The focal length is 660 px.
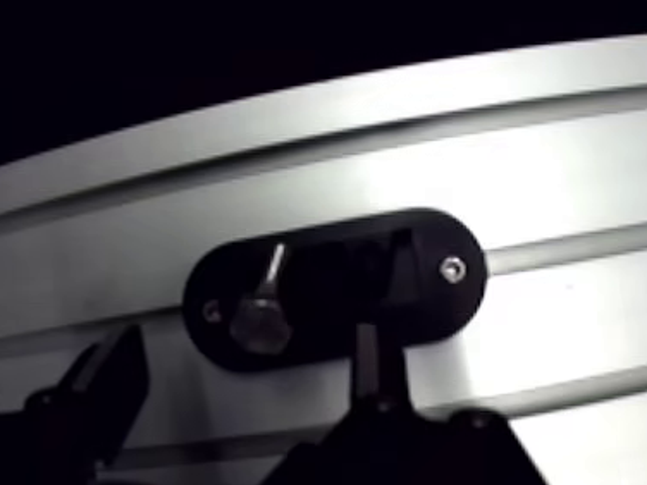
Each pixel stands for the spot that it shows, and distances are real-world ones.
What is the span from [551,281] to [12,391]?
21.2 centimetres

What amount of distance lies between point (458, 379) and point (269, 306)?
0.078m

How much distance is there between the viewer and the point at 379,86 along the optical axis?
9.07 inches

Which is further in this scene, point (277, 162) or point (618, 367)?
point (277, 162)

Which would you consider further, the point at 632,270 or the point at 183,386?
the point at 183,386

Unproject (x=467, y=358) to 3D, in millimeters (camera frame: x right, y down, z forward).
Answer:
(48, 39, 217)

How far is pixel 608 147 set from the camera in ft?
0.708

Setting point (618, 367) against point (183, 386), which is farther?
point (183, 386)

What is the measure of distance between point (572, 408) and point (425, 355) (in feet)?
0.182

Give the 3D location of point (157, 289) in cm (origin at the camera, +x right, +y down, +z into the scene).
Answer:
(-6.1, 1.7, 23.6)

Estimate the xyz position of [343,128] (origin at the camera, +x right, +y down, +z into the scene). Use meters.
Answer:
(0.007, -0.040, 0.231)

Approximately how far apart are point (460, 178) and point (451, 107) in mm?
26

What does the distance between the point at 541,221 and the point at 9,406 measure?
218 mm

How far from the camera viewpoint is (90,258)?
24.2cm

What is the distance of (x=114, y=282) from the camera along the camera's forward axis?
239mm

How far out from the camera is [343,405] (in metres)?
0.223

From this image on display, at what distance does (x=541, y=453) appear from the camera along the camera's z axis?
0.694 ft

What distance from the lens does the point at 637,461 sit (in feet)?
0.674

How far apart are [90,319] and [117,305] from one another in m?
0.013

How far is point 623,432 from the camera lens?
20.7 cm

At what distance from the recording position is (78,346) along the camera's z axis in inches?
9.56
